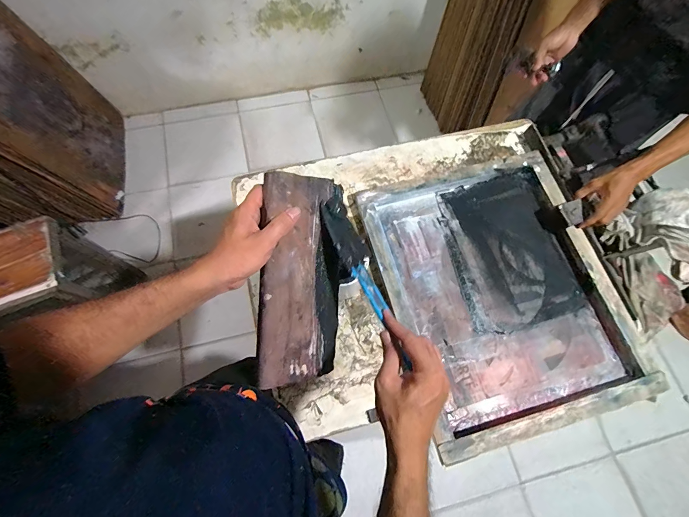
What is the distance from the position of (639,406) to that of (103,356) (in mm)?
1906

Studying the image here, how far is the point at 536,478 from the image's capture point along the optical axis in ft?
4.20

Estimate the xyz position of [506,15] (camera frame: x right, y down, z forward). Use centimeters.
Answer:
(61.0, -91.3, 123.2)

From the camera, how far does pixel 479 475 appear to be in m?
1.23

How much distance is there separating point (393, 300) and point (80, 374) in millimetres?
506

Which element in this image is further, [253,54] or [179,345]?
[253,54]

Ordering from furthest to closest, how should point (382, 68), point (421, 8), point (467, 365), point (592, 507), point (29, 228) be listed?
point (382, 68) > point (421, 8) > point (592, 507) > point (29, 228) > point (467, 365)

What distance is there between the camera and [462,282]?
0.73 meters

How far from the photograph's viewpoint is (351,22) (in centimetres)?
161.9

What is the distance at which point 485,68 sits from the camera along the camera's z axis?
1395mm

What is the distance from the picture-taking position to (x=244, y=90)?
1.80 meters

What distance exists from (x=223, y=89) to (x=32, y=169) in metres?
0.94

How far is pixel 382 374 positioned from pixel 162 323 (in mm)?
250

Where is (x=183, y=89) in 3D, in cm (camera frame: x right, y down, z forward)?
(-85.4, -89.2, 173.1)

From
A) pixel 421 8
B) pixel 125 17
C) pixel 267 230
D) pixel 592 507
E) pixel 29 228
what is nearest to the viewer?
pixel 267 230

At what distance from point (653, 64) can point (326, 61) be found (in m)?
1.44

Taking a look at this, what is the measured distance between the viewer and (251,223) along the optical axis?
0.37 metres

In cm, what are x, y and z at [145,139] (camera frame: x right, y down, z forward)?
(-103.9, -62.3, 170.8)

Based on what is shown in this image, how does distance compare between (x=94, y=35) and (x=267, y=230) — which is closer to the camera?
(x=267, y=230)

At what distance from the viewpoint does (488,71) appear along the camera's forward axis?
1.38 metres

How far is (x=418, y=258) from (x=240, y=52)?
150.4 cm

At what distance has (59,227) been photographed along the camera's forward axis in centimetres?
97.3
